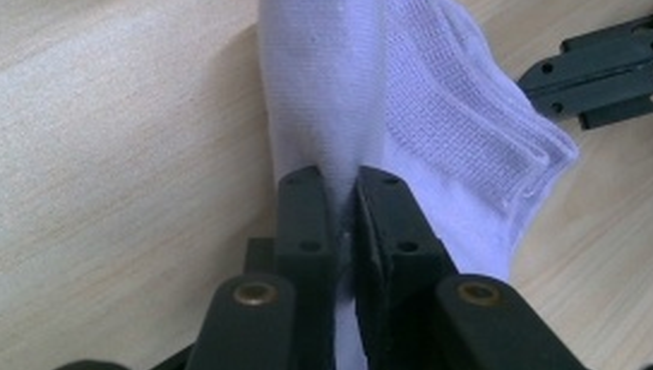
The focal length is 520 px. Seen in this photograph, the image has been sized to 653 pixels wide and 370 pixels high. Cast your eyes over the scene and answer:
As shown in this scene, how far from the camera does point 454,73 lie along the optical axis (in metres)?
0.136

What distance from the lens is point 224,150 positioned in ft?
0.423

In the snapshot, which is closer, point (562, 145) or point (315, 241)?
point (315, 241)

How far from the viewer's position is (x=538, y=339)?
0.064m

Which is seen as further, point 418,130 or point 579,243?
point 579,243

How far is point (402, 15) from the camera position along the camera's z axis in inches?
5.28

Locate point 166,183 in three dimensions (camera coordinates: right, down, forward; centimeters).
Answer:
(-3.8, 0.0, 12.1)

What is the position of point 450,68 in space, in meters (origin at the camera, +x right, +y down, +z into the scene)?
(0.031, -0.030, 0.136)

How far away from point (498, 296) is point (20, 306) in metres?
0.094

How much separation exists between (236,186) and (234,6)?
0.153 feet

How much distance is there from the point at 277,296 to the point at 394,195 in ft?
0.104

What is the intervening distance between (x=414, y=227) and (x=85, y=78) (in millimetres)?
81

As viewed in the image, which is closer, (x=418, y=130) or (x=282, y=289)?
(x=282, y=289)

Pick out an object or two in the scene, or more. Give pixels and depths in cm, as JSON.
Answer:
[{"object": "sock", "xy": [325, 82], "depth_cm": 9.3}]

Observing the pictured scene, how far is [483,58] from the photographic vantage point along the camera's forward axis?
13.7 cm

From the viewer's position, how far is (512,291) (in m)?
0.073

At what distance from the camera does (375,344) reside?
0.269 ft

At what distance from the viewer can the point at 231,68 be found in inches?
5.16
